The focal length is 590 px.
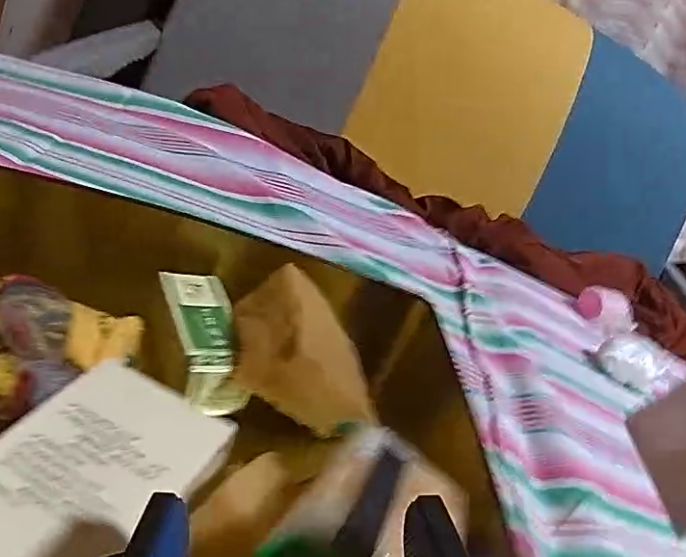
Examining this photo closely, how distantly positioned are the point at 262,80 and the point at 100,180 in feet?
2.244

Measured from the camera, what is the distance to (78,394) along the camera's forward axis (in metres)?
0.163

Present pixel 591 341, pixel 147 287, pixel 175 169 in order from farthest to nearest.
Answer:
pixel 591 341, pixel 175 169, pixel 147 287

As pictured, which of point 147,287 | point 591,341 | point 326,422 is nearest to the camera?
point 326,422

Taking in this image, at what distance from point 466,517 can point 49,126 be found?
1.432 ft

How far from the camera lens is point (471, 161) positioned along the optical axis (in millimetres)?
1079

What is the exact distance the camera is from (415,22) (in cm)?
100.9

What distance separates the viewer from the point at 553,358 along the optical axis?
18.20 inches

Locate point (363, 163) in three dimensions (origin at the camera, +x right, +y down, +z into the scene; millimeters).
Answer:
(25, -133, 674)

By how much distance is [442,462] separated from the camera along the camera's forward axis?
0.820 feet

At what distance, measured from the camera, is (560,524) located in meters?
0.299

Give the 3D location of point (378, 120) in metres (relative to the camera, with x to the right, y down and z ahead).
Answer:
(0.066, -0.287, 1.051)

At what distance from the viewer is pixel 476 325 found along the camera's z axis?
43.7 centimetres

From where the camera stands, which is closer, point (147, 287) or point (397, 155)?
point (147, 287)

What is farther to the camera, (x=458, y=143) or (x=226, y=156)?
(x=458, y=143)

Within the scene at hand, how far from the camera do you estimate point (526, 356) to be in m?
0.424

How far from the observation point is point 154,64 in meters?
1.004

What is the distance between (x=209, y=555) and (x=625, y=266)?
0.804 metres

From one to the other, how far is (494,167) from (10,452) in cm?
105.4

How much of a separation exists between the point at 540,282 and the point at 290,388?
1.414 ft

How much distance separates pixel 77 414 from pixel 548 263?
0.568 meters

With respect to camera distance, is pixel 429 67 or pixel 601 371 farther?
pixel 429 67

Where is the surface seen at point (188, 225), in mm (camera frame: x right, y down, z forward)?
(-80, -29, 301)
